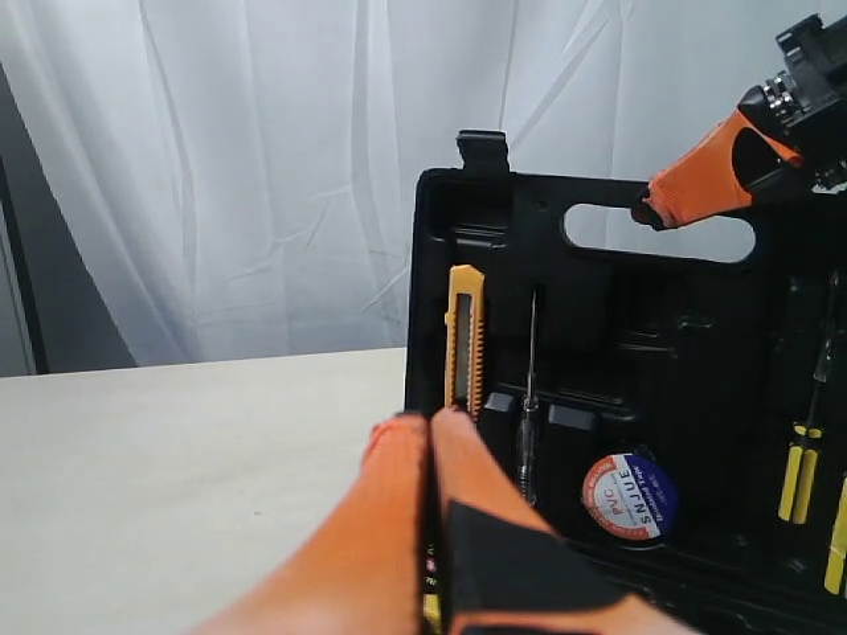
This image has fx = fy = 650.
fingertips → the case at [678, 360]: 0.22 m
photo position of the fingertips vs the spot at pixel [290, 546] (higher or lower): higher
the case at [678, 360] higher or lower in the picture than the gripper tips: higher
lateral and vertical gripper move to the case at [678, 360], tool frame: 0.12 m right, then 0.06 m down
